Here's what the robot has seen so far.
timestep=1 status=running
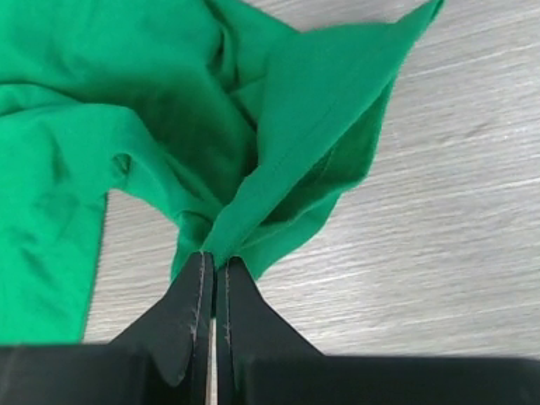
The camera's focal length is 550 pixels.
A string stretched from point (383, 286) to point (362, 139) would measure 100 millimeters.
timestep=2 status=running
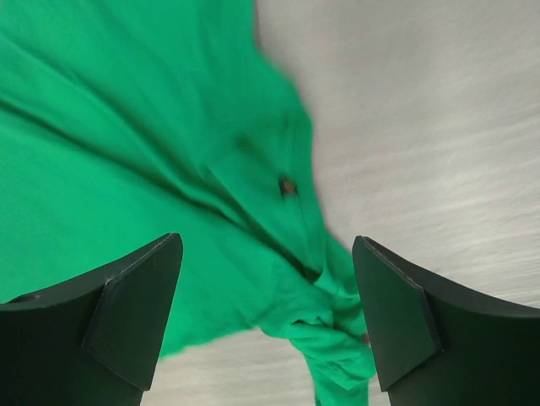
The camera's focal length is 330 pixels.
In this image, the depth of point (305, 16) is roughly 244 millimeters.
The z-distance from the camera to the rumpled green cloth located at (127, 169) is 291 millimeters.
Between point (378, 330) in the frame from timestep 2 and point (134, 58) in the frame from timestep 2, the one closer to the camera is point (378, 330) in the frame from timestep 2.
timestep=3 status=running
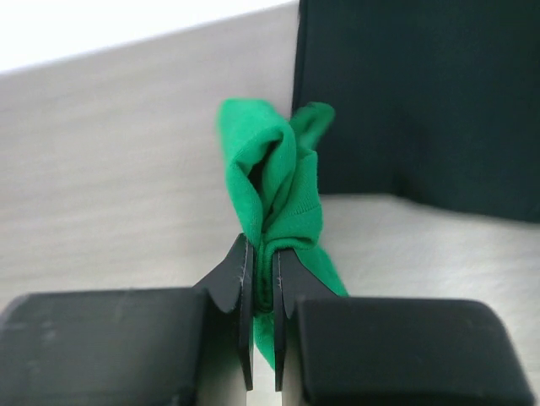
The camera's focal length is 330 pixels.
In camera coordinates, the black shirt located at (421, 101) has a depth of 304 millimeters.
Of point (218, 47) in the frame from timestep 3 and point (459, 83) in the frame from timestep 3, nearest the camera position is point (459, 83) in the frame from timestep 3.
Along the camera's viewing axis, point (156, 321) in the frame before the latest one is 118 millimeters out.
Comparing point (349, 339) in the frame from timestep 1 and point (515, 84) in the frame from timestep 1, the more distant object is point (349, 339) in the frame from timestep 1.
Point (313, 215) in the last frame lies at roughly 125 millimeters from the camera.
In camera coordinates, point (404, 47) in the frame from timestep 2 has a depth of 238 millimeters.
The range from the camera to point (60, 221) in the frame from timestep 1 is 338 millimeters.
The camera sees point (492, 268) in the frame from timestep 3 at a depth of 308 millimeters.
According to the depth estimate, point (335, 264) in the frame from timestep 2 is 282 millimeters from the camera.
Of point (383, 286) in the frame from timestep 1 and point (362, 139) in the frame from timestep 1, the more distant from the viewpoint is point (383, 286) in the frame from timestep 1.
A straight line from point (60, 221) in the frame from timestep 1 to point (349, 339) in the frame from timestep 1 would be 193 millimeters long.
